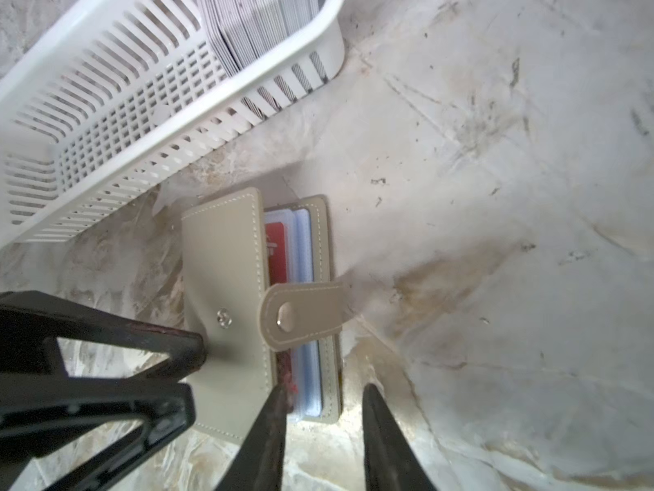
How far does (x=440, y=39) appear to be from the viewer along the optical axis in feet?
0.431

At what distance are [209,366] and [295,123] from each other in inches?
4.94

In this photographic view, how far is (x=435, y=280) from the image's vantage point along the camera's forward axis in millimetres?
125

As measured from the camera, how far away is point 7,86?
0.181 meters

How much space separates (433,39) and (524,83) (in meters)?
0.046

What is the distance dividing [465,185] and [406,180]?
1.02 inches

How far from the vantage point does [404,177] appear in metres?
0.132

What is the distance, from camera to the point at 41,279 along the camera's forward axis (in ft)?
0.730

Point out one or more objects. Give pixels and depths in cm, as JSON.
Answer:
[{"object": "card holder", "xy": [222, 264], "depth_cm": 12.6}]

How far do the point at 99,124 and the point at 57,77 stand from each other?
0.105ft

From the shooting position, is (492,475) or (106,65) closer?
(492,475)

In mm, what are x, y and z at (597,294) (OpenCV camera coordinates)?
(103, 17, 106)

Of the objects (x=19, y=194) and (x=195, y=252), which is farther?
(x=19, y=194)

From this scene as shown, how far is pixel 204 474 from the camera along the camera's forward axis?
0.158 meters

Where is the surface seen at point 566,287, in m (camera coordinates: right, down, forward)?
(0.094, 0.015, 0.109)

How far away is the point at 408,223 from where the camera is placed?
131mm

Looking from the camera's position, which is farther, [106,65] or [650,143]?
[106,65]

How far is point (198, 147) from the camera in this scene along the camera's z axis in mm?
159
